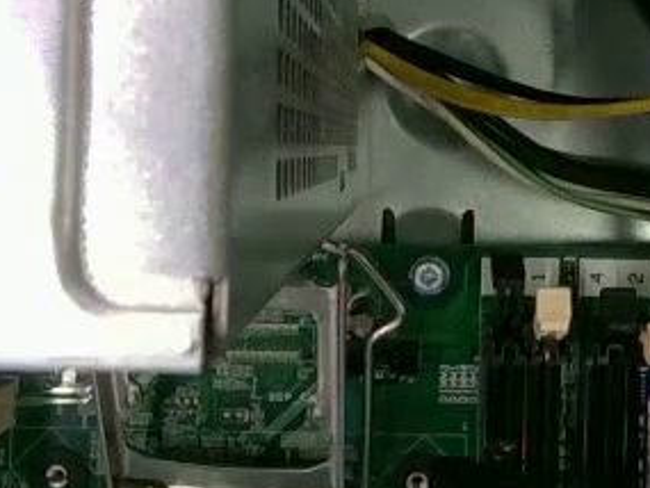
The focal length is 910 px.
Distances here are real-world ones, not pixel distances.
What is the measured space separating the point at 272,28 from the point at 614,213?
5.52 inches

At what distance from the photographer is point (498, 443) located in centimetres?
18.7

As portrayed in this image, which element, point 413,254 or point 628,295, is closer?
point 628,295

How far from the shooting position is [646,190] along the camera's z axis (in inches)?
7.15

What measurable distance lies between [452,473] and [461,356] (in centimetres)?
2.4

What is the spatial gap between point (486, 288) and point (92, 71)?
14.9cm

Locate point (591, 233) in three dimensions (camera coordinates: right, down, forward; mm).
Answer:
(58, -2, 194)

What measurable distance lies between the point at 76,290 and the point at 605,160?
16.3 cm

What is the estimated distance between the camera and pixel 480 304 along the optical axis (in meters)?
0.190

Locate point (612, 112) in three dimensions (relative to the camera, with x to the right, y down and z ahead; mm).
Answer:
(49, -22, 148)

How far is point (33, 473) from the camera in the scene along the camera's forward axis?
202 millimetres

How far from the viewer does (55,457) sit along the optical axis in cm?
20.1

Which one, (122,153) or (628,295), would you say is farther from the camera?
(628,295)

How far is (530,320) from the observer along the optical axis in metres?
0.178

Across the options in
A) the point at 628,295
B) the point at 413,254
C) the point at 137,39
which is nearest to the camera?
the point at 137,39

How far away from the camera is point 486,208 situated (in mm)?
197

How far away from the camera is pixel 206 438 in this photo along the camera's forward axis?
0.653 ft

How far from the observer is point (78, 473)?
0.660 feet

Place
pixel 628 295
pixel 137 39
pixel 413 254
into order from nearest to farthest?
1. pixel 137 39
2. pixel 628 295
3. pixel 413 254

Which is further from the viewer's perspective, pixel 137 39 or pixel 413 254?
pixel 413 254

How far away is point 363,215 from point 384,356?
0.031 m

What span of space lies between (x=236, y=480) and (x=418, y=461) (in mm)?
37

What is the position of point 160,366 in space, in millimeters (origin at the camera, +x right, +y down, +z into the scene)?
(-9, 6, 50)
